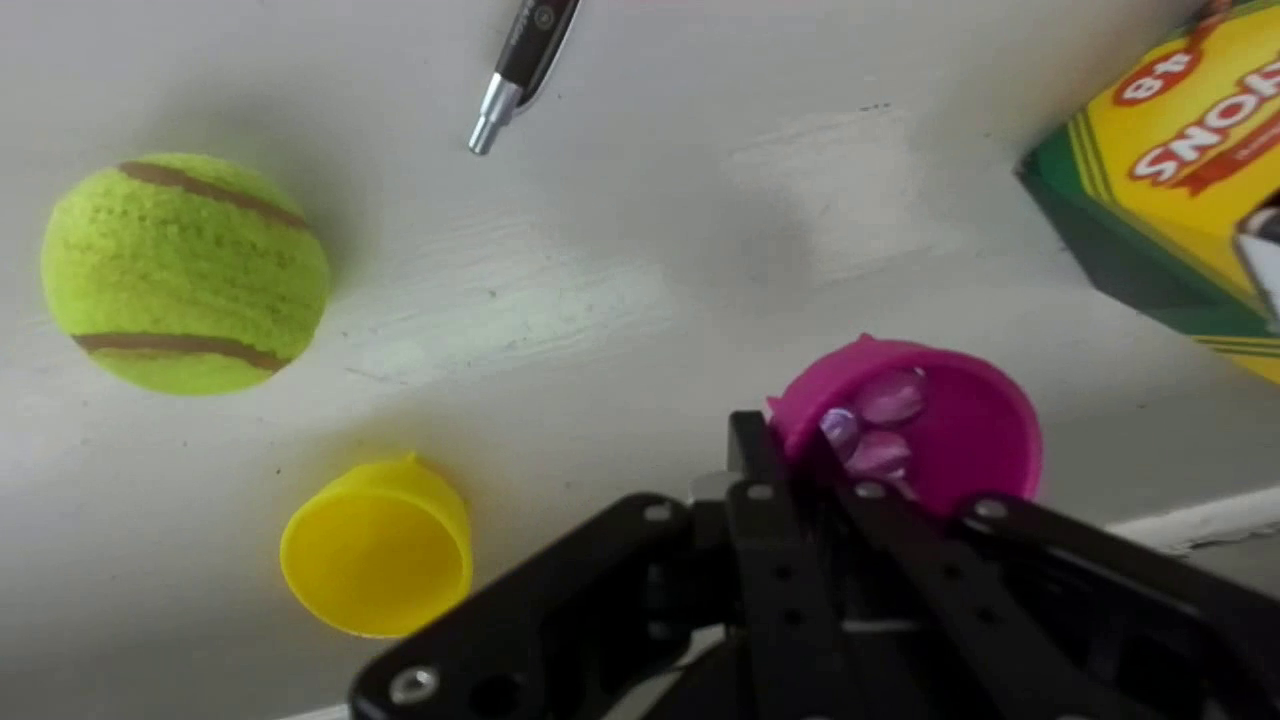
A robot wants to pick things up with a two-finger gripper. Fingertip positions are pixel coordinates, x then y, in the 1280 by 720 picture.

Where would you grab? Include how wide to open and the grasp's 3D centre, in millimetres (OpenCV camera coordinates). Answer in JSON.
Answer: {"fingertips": [[78, 127], [317, 388]], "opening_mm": 84, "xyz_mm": [-116, -26, 195]}

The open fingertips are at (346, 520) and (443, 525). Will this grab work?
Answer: No

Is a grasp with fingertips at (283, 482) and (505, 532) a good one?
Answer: Yes

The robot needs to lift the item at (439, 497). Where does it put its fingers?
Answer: [[276, 480], [504, 554]]

